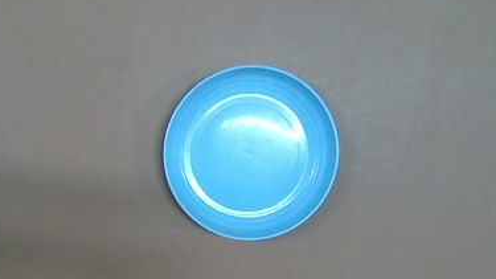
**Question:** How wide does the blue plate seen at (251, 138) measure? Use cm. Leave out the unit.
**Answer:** 19.6

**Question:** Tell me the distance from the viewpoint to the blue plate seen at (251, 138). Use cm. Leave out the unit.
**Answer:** 59.3

